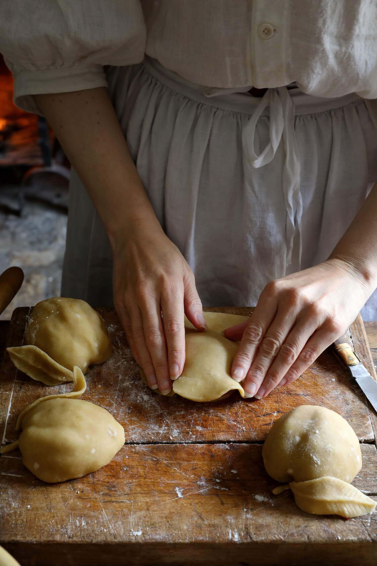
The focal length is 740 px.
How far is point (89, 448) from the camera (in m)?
0.63
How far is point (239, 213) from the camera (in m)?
0.81
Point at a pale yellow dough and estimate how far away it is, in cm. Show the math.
Pixel: (208, 360)
Opposite edges: (195, 399), (223, 313)
Size in pixels = √((223 − 195)² + (399 − 313)²) = 90 px
Actual size ≈ 8.5 cm
Distance from the camera = focal length × actual size ÷ size in pixels = 740 × 8.5 ÷ 90 = 69.9 cm
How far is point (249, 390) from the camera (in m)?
0.69
